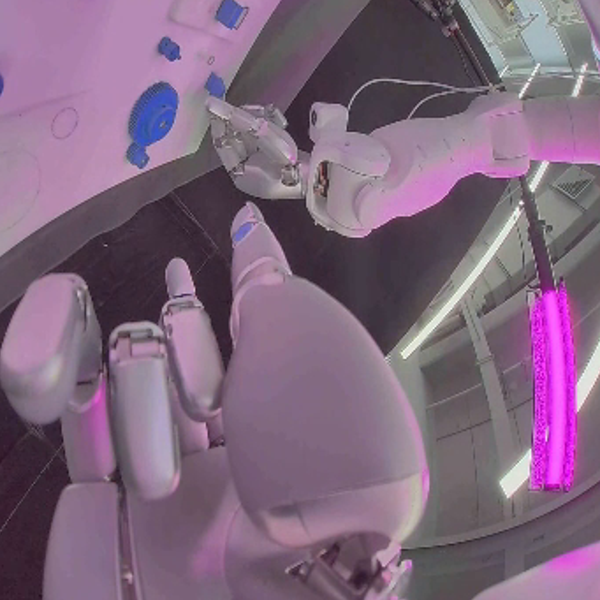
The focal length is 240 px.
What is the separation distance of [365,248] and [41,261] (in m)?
1.13

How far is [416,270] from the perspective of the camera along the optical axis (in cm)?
116.2

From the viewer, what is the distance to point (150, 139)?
0.634 feet

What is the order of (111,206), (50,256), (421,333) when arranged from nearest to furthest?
(50,256) < (111,206) < (421,333)

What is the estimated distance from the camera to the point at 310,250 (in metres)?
1.09

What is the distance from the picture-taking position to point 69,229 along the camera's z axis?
0.564 ft

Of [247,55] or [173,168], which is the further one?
[173,168]

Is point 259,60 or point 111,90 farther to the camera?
point 259,60

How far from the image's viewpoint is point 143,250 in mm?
699

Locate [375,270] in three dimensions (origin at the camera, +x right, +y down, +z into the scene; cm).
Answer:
(37.1, -11.6, 114.3)

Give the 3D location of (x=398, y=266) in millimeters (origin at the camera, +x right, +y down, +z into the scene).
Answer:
(494, -132, 1148)

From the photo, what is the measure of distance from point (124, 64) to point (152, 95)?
0.05 meters

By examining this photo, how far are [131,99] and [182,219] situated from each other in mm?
750

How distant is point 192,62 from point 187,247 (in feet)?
2.36

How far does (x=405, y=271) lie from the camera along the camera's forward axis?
3.801 feet

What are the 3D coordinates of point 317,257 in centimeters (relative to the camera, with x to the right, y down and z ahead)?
(8.4, -15.6, 110.3)

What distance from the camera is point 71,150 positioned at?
0.12 m

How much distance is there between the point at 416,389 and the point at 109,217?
271.7 centimetres

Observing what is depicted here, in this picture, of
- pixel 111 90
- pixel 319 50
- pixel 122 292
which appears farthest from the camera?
pixel 122 292

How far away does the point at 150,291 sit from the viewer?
70.4cm

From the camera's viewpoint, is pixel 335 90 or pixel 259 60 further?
pixel 335 90

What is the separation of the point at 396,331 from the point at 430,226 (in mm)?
471

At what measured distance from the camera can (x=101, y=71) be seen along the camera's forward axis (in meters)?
0.10
